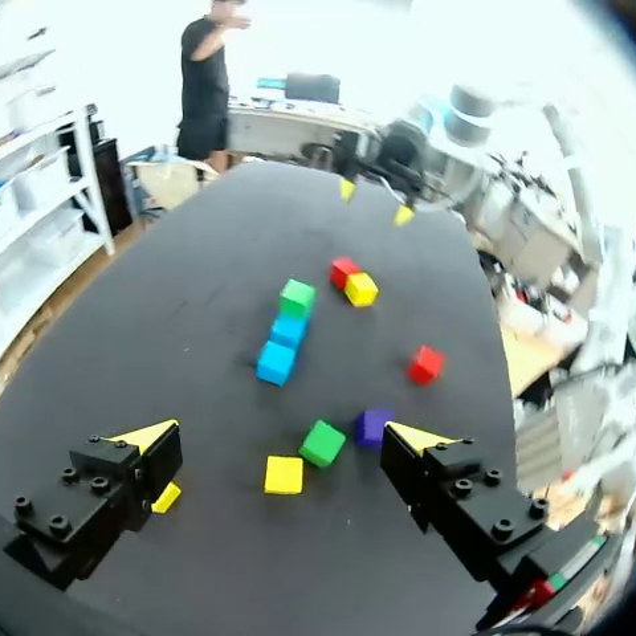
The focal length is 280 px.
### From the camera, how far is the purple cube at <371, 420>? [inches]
9.7 in.

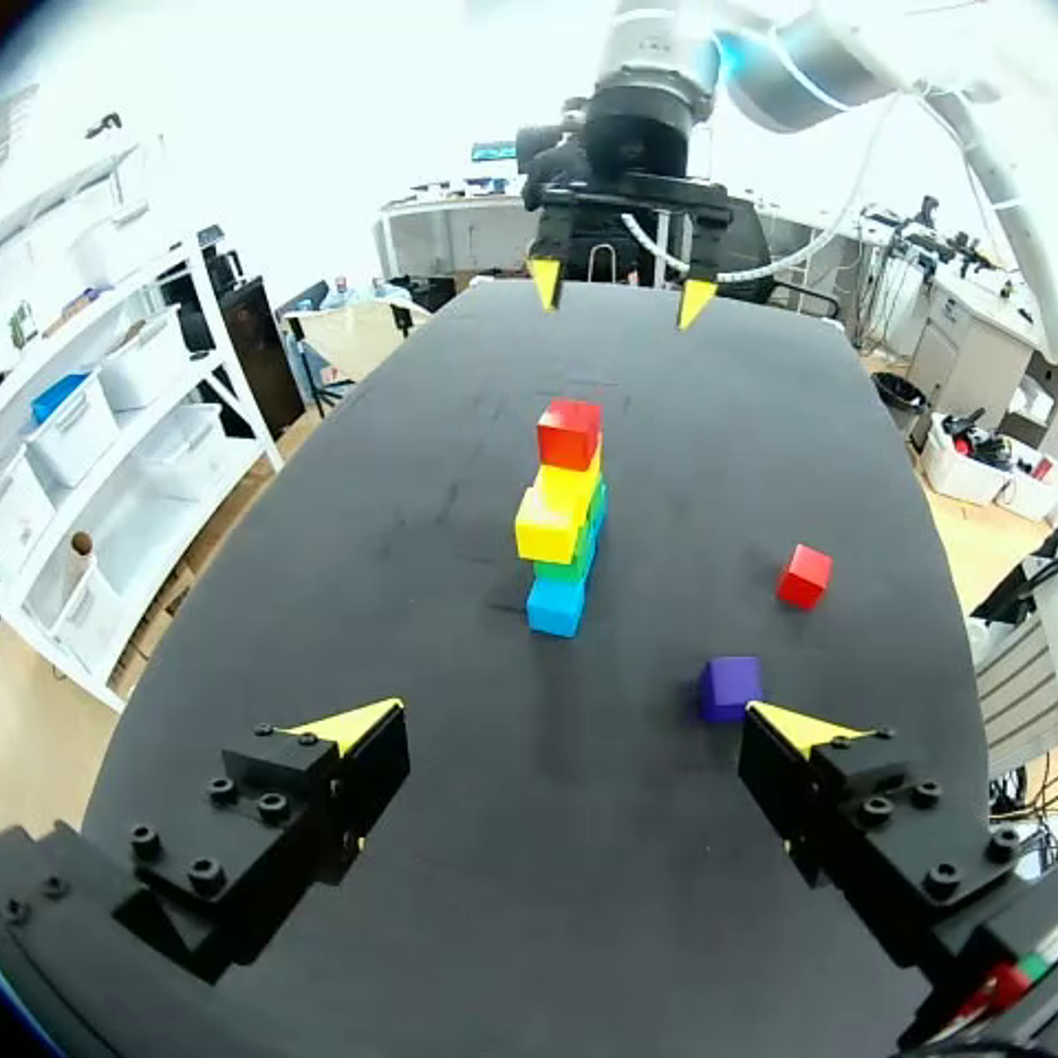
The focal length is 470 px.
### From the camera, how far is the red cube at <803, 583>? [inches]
11.7 in.

